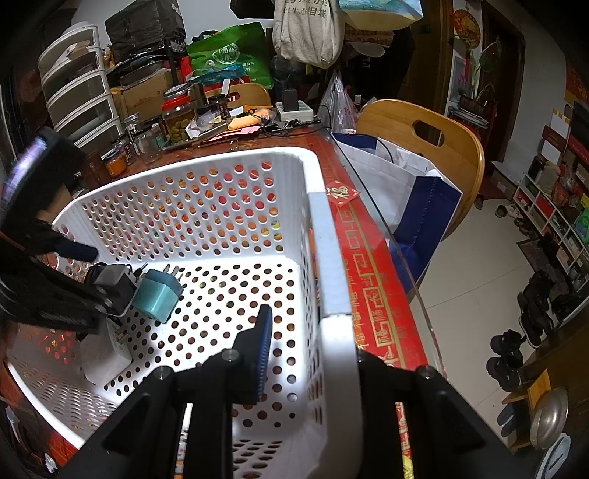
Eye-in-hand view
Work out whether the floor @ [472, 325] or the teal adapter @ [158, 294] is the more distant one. The floor
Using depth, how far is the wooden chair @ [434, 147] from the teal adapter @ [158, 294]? 0.603 m
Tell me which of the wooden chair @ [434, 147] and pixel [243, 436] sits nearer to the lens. Pixel [243, 436]
